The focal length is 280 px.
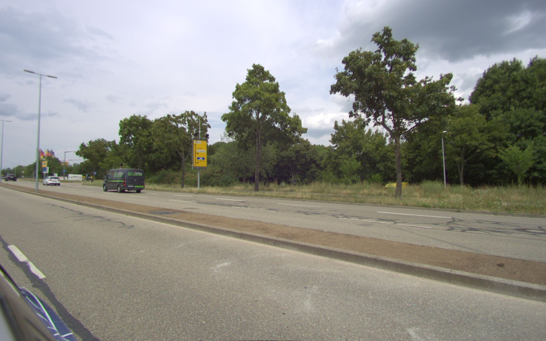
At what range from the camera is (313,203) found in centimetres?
1919

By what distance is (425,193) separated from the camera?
21.7m

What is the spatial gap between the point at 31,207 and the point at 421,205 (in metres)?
20.9

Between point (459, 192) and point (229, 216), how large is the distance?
17417mm

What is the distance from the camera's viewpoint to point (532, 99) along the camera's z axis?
29.0 meters

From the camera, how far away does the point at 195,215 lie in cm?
1166

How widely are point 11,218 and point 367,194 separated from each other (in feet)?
73.2

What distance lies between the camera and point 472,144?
27.4m

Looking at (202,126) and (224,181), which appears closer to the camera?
(202,126)

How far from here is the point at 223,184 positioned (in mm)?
37190

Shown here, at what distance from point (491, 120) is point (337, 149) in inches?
761

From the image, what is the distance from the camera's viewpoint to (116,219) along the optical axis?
1030 cm

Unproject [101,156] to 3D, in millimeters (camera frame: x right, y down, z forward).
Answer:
(-34680, -2665, 58893)

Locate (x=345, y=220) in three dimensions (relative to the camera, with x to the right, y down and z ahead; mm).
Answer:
(2822, 1842, 10460)

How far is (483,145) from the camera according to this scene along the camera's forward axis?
99.0 ft

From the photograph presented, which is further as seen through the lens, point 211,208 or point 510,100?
point 510,100

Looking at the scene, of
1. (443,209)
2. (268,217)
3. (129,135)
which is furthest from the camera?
(129,135)

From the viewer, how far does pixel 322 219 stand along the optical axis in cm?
1077

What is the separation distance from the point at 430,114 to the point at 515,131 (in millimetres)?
21041

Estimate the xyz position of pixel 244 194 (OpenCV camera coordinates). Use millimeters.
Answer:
(-2349, 2325, 27483)

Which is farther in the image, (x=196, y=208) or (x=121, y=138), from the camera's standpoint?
(x=121, y=138)

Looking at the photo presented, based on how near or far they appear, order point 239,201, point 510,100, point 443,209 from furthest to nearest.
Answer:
point 510,100 → point 239,201 → point 443,209

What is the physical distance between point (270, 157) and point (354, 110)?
24686mm
